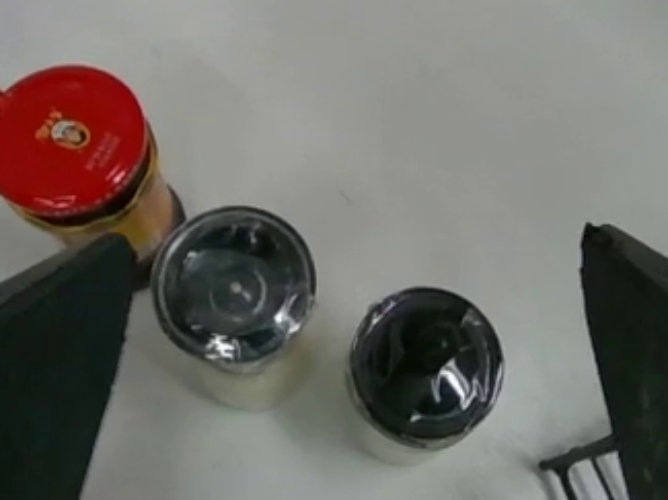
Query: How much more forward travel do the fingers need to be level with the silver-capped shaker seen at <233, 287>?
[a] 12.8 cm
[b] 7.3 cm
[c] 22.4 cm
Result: [b] 7.3 cm
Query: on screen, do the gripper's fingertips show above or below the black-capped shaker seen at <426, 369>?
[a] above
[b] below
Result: [a] above
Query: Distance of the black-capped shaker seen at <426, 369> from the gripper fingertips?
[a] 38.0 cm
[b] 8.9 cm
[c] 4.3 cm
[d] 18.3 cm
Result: [d] 18.3 cm
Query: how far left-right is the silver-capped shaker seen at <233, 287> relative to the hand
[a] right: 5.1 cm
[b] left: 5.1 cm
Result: [b] left: 5.1 cm
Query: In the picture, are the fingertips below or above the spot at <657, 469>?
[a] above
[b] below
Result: [a] above
